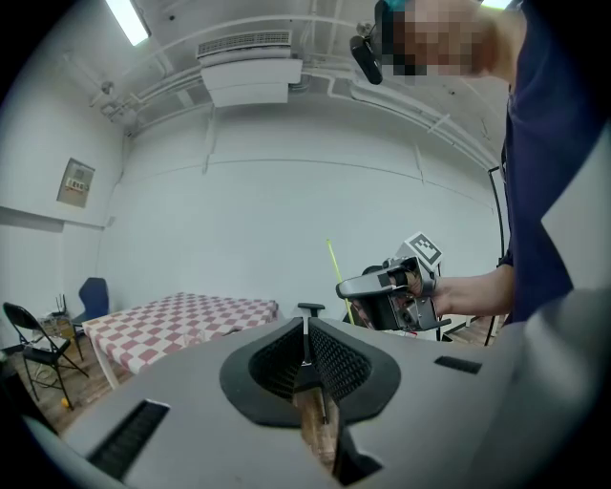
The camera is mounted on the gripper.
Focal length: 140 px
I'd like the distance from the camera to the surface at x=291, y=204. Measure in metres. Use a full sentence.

From the lens, the surface at x=291, y=204 is about 1.32 m away.

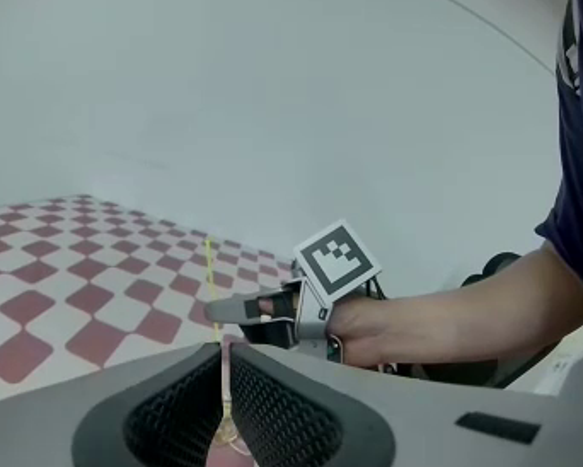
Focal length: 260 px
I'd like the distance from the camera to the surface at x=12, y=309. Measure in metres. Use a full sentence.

From the lens, the surface at x=12, y=309 is about 0.24 m away.

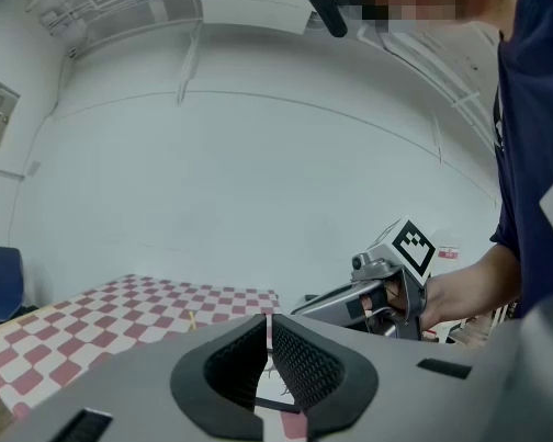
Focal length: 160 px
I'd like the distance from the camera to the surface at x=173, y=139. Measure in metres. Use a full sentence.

From the lens, the surface at x=173, y=139 is about 0.97 m away.

